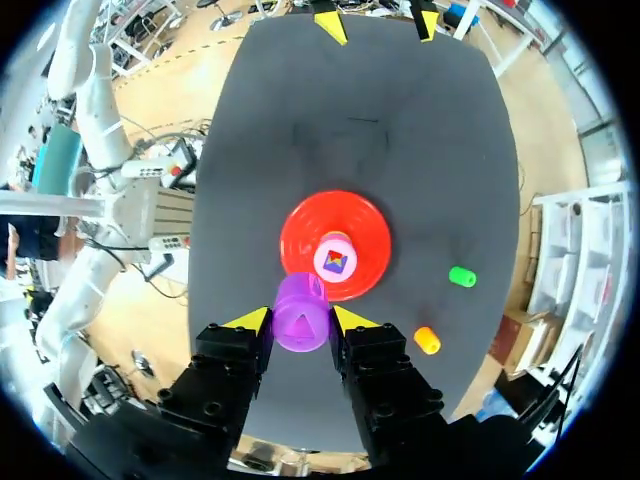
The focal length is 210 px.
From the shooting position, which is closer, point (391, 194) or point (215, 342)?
point (215, 342)

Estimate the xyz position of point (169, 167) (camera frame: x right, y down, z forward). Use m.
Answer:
(-0.340, -0.163, 0.419)

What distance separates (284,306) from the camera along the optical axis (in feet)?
0.391

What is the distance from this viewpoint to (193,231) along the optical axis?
1.223ft

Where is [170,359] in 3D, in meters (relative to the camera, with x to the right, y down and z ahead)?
(-1.219, 1.113, 1.326)

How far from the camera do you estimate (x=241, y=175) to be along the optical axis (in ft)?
1.160

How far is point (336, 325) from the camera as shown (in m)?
0.108

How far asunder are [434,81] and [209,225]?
53.6cm

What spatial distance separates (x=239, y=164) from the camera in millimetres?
354

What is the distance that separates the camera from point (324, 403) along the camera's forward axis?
34.6 cm

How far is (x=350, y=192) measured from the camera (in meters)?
0.327

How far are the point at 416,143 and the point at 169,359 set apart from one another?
2.167 m

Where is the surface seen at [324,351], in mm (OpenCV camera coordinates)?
(29, 214, 341)

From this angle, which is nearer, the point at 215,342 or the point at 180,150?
the point at 215,342

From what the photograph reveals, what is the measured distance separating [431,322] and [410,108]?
390mm

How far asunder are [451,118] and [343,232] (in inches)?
12.23

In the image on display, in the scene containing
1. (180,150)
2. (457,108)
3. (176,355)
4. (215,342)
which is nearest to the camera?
(215,342)

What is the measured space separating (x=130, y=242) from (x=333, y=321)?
1.715ft

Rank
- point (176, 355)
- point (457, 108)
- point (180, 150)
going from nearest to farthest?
point (457, 108) < point (180, 150) < point (176, 355)

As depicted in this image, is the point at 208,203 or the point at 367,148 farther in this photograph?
the point at 208,203

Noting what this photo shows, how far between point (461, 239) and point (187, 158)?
1.005 meters

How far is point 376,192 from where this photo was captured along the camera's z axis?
321mm

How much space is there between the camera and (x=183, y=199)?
1.912ft
